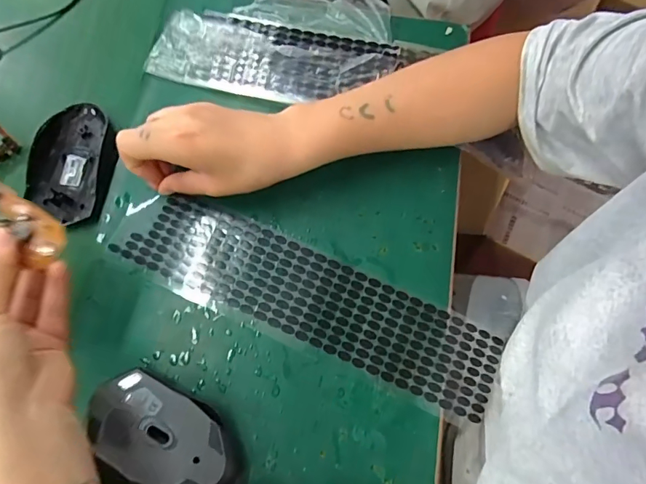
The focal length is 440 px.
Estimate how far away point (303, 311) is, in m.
0.360
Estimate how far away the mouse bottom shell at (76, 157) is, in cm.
38.7
